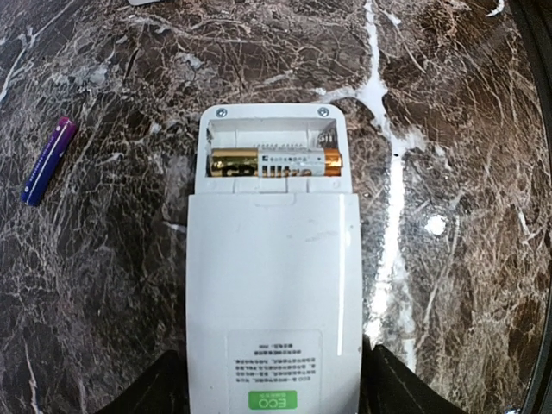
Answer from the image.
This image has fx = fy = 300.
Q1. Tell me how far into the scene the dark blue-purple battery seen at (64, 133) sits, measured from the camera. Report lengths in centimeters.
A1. approximately 11.0 cm

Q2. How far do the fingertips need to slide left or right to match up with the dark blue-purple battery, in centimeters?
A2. left 9.6 cm

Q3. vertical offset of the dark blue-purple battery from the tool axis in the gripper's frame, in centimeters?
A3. up 7.3 cm

